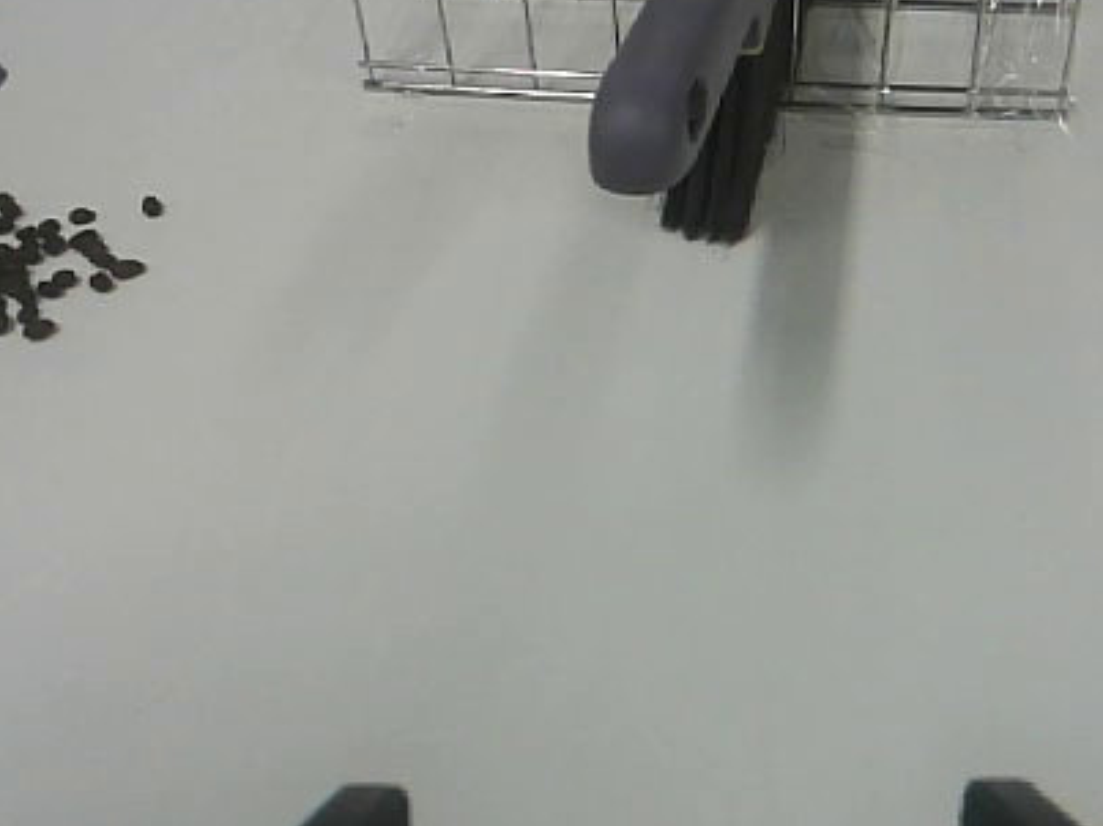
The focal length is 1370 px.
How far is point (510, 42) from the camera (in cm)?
61.6
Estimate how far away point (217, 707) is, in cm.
40.5
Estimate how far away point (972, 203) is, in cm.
53.2
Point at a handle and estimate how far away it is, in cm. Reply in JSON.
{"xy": [710, 4], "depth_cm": 38.8}
